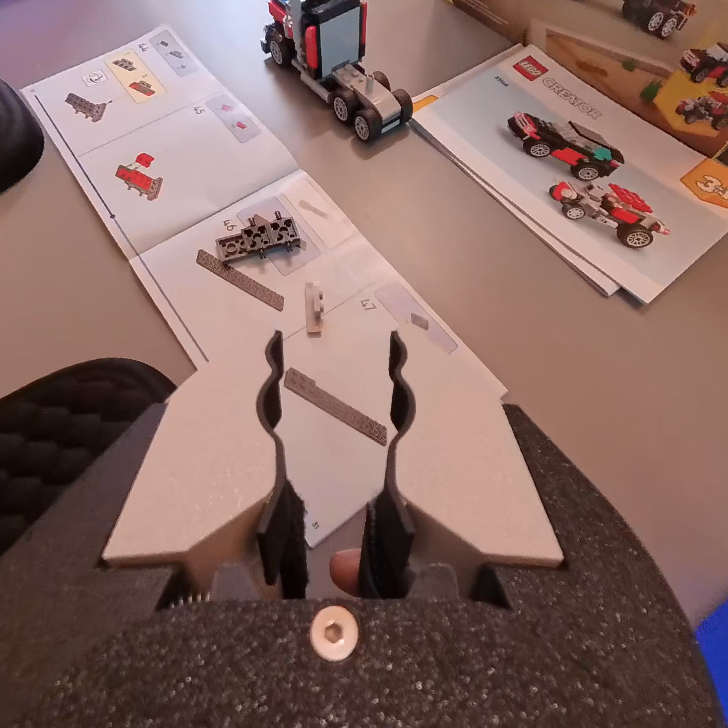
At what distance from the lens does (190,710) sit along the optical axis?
0.043m

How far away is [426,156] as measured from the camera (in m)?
0.275

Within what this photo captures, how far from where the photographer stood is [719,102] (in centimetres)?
25.5

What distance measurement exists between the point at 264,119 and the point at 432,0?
198 millimetres

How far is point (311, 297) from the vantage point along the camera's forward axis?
22.7cm

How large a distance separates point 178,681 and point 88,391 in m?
0.180

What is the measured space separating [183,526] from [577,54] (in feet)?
1.273

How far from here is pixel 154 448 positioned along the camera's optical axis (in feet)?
0.258

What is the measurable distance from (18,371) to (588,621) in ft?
0.874

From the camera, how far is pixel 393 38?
0.322 meters

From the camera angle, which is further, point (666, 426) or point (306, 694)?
point (666, 426)

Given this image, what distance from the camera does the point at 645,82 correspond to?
0.904 ft

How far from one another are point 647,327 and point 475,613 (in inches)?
9.21

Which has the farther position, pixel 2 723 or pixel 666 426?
pixel 666 426

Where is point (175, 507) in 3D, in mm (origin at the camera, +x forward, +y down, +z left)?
(68, 25, 33)

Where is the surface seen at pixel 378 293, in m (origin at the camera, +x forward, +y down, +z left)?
(0.233, -0.042, -0.007)

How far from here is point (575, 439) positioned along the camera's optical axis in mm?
206

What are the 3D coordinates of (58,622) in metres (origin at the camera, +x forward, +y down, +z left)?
(0.052, 0.035, 0.042)

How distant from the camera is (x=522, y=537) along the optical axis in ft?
0.223

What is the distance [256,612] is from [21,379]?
9.06 inches
